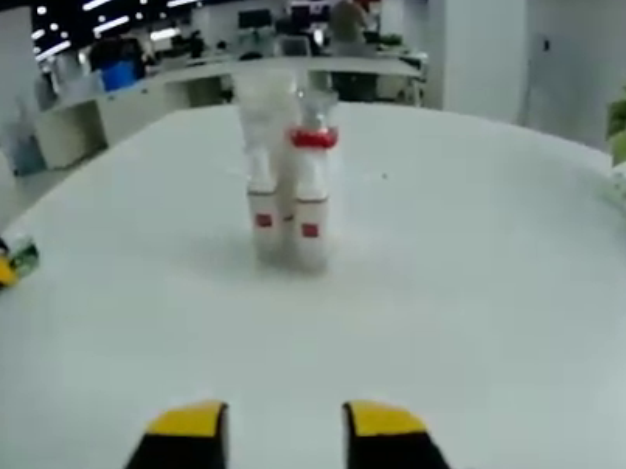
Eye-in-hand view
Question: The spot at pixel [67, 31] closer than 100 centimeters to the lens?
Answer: no

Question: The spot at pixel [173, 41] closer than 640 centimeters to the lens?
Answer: yes

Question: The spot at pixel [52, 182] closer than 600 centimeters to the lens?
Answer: yes

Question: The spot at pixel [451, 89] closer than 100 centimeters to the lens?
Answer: no

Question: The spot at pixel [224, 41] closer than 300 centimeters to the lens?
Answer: no

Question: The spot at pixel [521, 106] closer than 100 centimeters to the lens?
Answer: no

